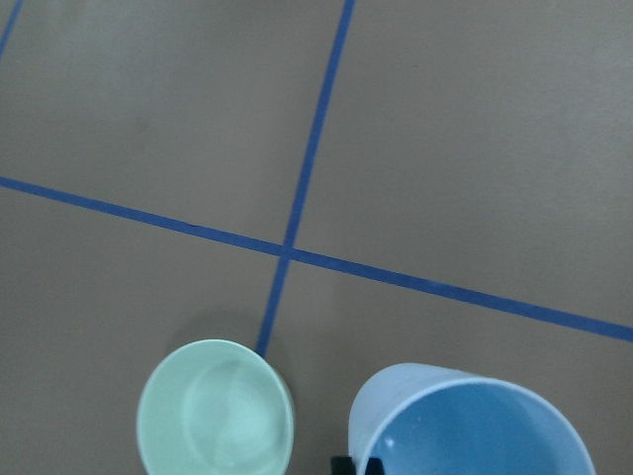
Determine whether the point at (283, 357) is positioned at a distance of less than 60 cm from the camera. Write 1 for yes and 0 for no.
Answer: 1
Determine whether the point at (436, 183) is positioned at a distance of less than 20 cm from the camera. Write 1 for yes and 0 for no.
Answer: 0
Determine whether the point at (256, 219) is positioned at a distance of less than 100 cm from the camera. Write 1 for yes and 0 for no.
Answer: 1
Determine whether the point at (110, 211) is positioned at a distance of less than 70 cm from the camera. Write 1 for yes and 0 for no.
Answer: 1
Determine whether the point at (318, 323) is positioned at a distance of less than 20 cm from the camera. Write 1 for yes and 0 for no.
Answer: 0
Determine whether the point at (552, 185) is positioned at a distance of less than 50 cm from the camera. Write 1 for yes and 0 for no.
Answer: 1
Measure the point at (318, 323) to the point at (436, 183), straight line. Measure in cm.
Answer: About 15 cm.
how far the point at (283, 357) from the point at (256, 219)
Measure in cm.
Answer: About 12 cm.
